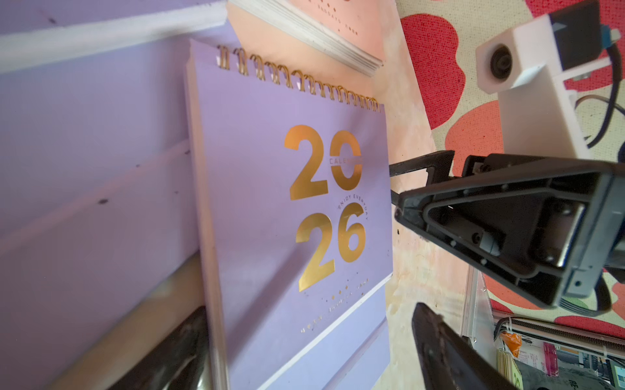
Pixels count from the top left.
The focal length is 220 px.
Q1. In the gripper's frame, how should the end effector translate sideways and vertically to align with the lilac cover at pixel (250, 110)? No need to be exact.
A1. It's 3 centimeters to the left and 7 centimeters up in the gripper's frame.

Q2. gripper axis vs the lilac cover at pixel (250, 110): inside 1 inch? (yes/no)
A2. no

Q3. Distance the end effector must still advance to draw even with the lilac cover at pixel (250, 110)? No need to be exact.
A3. About 4 centimeters, forward only.

